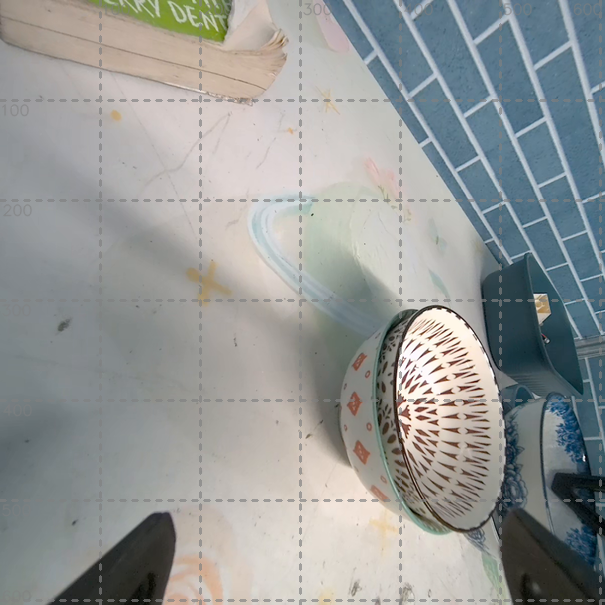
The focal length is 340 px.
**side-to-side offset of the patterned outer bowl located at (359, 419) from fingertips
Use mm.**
right by 12

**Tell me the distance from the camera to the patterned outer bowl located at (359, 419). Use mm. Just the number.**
168

